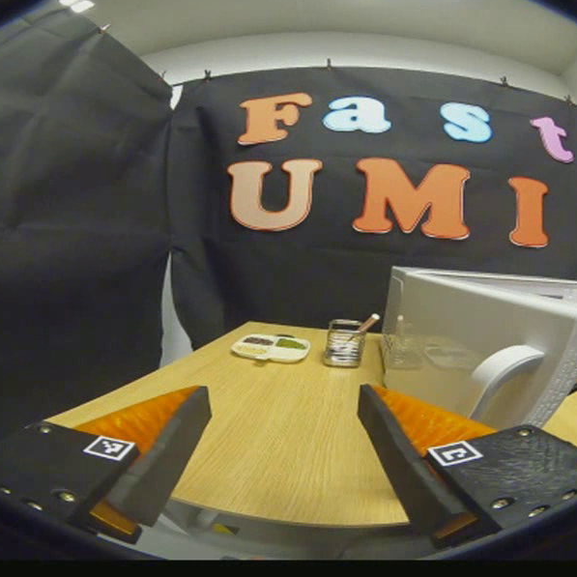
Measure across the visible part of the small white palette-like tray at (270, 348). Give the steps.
Actual size ≈ 17.3 cm
Edges: (233, 345), (308, 350)
Size in the image = √((308 - 233)² + (350 - 345)²) = 75 px
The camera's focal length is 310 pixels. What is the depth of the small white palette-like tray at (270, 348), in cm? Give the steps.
Distance = focal length × actual size / size in the image = 310 × 17.3 / 75 = 71.5 cm
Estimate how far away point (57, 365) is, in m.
0.685
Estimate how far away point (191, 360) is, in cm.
57.9
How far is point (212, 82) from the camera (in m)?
1.161
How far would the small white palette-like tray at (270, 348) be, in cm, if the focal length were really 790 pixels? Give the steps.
Distance = focal length × actual size / size in the image = 790 × 17.3 / 75 = 182.2 cm
